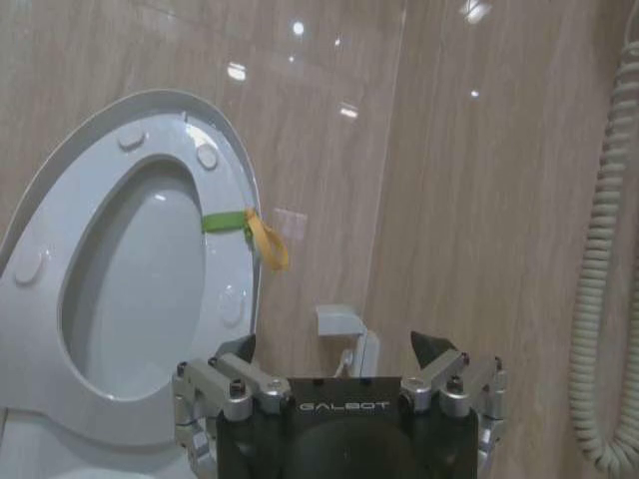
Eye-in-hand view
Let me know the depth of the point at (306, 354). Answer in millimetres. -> 888
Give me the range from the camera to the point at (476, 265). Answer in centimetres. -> 47.4
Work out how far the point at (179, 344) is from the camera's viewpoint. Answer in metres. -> 0.543
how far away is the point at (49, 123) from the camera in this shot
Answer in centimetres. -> 76.4
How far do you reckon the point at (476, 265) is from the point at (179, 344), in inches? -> 19.1
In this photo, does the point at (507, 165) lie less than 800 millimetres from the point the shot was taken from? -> yes
